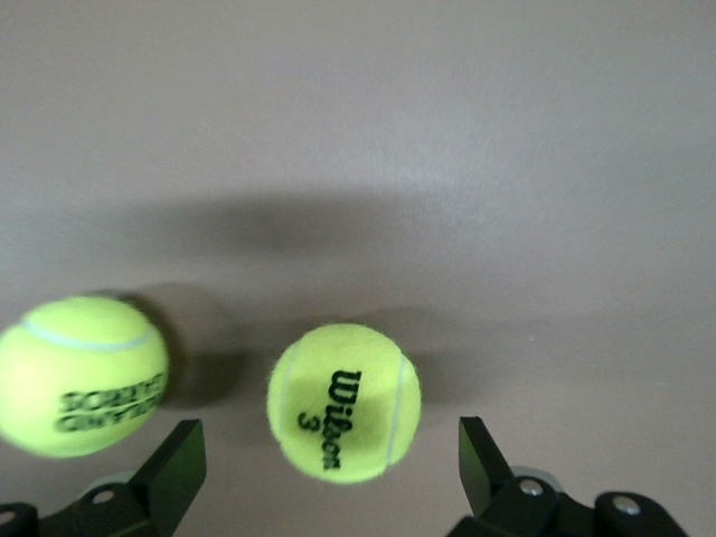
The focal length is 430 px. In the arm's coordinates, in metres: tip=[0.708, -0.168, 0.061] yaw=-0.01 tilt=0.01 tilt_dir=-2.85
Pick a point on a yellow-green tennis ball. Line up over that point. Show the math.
Yellow-green tennis ball: at (83, 360)
Spot straight below the gripper: (334, 413)
Error right in the picture ≈ -0.103 m
Error up in the picture ≈ 0.022 m
Picture right, in the arm's axes = (cos(yaw), sin(yaw)) = (cos(-0.01), sin(-0.01)) = (1.000, -0.010)
Picture up, in the arm's axes = (-sin(yaw), cos(yaw)) = (0.010, 1.000)
Move = error right × picture right + error up × picture up = -0.103 × (1.000, -0.010) + 0.022 × (0.010, 1.000) = (-0.103, 0.023) m
New position = tip + move = (0.708, -0.168) + (-0.103, 0.023) = (0.605, -0.145) m
Length of the move = √((-0.103)² + 0.023²) = 0.106 m
Lined up already (within 0.02 m)? 0.106 ≥ 0.02, so no
